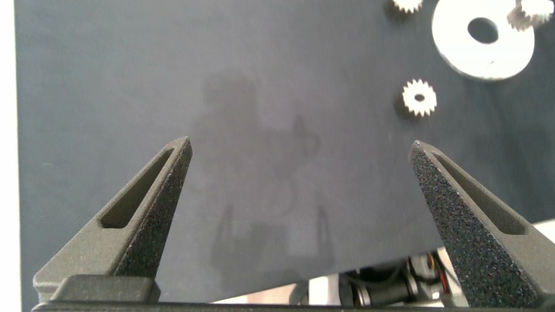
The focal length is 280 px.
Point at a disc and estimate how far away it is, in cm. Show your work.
Pixel: (503, 52)
Endpoints: (434, 40), (534, 40)
Size in pixels = 534 − 434 = 100 px
Real size ≈ 13.7 cm
Distance from the camera = focal length × real size / size in pixels = 280 × 13.7 / 100 = 38.4 cm
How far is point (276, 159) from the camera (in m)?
0.341
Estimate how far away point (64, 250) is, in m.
0.069
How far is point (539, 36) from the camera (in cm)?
39.3
